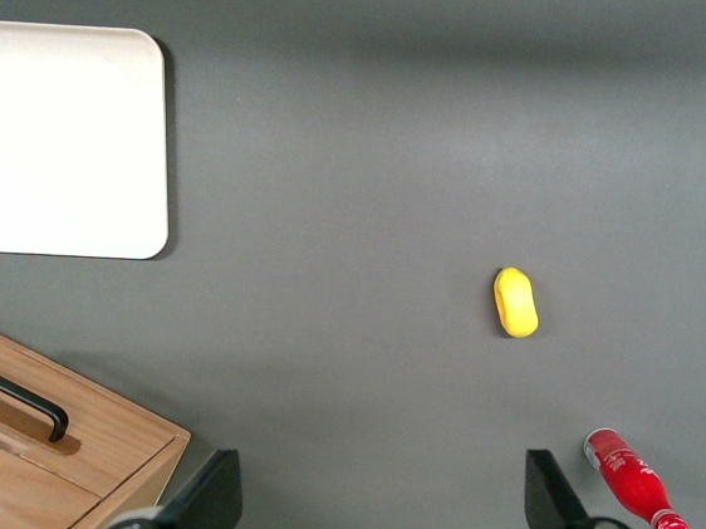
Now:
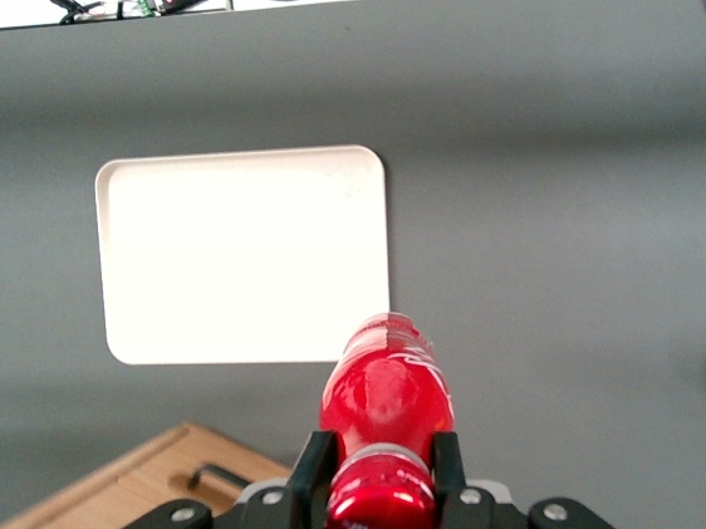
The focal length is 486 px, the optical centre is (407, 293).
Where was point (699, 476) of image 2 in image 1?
[466, 396]
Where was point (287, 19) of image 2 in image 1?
out of view
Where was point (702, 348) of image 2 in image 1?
[478, 272]
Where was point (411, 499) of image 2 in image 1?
out of view
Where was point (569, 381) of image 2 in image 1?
[346, 294]
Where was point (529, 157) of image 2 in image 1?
[317, 61]
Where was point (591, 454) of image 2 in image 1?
[364, 368]
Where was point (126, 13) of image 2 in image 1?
out of view
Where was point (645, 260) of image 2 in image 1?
[427, 179]
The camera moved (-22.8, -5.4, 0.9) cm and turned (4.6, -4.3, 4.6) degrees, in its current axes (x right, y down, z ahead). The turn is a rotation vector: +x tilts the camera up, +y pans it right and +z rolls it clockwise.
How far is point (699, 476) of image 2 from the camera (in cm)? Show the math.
Same point in image 1: (466, 396)
Lens distortion: small
With the camera's turn undone = (466, 396) rotated by (-4.6, 4.3, -4.6) degrees = (515, 432)
Parallax in x = 515 − 699 = -184 px
Pixels from centre = 515 − 407 = 108 px
Depth = (focal length × move right − pixels from centre × move ahead) ÷ parallax = (486 × (-22.8) − 108 × 0.9) ÷ (-184) = (-11080.8 − 97.2) ÷ (-184) = -11178 ÷ (-184) = 60.8 cm
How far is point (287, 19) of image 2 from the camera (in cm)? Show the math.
Same point in image 1: out of view, so can't triangulate
Depth ≈ 58.6 cm
